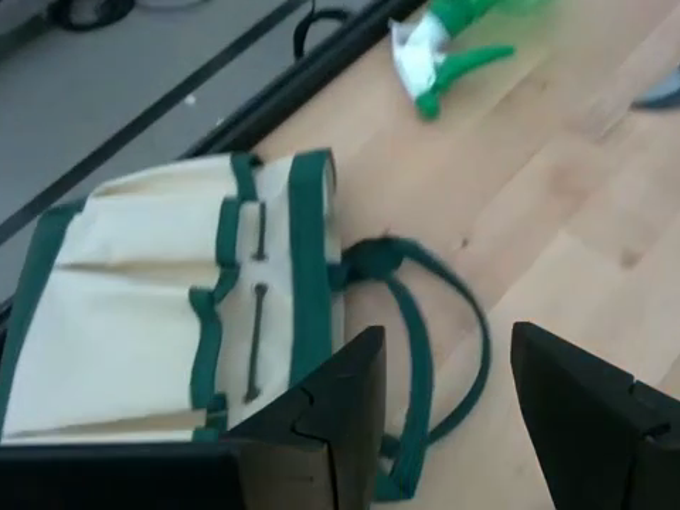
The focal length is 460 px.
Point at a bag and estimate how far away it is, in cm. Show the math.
Pixel: (187, 274)
Edge pixels: (20, 277), (488, 344)
Apparent span = sqrt((488 - 20)^2 + (344 - 277)^2) = 473 px
Actual span ≈ 24.3 cm
Depth = focal length * actual span / apparent span = 460 * 24.3 / 473 = 23.6 cm
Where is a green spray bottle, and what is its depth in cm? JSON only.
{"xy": [429, 68], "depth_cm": 32.4}
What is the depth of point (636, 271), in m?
0.271
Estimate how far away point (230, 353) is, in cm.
20.4
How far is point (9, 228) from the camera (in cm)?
139.1
